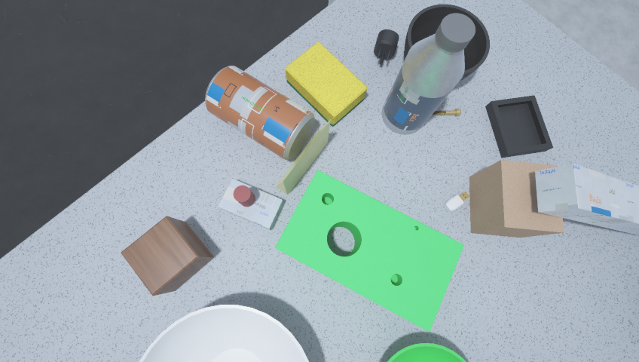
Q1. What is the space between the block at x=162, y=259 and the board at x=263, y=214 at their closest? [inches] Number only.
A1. 1.7

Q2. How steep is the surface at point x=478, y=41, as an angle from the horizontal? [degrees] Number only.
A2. 82

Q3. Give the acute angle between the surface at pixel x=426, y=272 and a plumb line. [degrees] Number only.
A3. 90

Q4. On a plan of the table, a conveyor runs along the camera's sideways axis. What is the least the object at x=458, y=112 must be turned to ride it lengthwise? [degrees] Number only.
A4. 2

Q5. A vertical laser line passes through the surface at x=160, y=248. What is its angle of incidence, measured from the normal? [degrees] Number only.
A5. 0

